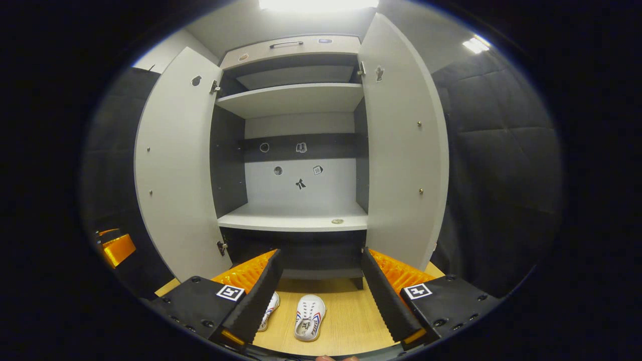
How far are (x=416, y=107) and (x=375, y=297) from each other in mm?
235

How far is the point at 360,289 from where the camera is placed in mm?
448

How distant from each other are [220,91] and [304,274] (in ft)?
2.44

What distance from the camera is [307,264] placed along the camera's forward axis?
0.47 meters

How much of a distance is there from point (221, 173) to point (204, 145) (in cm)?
14.9

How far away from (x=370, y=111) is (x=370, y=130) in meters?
0.06

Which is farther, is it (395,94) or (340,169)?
(340,169)

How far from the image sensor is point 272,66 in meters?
0.42

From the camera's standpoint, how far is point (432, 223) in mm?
146

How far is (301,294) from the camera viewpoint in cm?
42.8

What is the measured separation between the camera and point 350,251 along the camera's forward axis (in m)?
0.56

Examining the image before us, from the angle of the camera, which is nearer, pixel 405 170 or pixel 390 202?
pixel 405 170

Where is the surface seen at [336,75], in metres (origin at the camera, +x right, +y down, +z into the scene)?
(0.063, -0.523, 0.528)

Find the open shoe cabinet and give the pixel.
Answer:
(295, 100)

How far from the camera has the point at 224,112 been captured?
448 mm

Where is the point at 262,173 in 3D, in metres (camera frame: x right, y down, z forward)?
(-0.267, -0.053, 0.683)

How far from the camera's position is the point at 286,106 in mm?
541
